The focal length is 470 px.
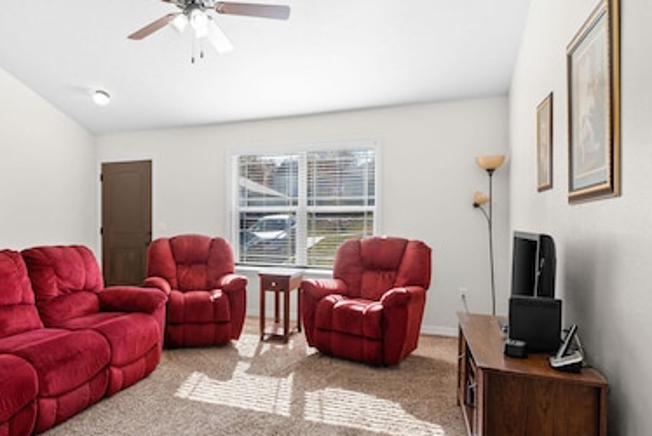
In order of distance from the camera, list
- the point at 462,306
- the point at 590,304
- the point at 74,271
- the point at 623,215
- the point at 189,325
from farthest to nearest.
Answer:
1. the point at 462,306
2. the point at 189,325
3. the point at 74,271
4. the point at 590,304
5. the point at 623,215

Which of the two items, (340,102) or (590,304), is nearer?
(590,304)

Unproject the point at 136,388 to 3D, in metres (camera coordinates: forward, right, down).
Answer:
(3.00, -1.29, 1.16)

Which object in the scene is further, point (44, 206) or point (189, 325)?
point (44, 206)

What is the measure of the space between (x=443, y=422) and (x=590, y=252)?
4.03 feet

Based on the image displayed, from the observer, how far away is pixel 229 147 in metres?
5.62

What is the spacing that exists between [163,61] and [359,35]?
1872mm

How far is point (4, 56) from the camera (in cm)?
431

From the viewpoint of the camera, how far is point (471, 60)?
4.34m

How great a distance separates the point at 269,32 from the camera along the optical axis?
3.91m

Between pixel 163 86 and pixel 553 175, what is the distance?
144 inches

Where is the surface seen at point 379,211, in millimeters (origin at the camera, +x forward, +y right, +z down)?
(5213, 508, -66)

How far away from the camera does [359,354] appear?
3730 millimetres

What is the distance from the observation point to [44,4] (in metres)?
3.55

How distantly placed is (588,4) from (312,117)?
3.30m

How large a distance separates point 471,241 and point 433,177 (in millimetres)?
737

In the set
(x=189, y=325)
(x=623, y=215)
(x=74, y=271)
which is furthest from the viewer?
(x=189, y=325)

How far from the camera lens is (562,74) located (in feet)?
9.37

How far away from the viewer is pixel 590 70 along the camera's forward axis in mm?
2341

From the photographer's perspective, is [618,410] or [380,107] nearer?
[618,410]

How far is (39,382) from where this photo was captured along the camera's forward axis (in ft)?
7.16

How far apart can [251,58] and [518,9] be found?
2106 mm

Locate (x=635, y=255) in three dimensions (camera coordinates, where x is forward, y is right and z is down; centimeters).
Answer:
(186, 103, 13)
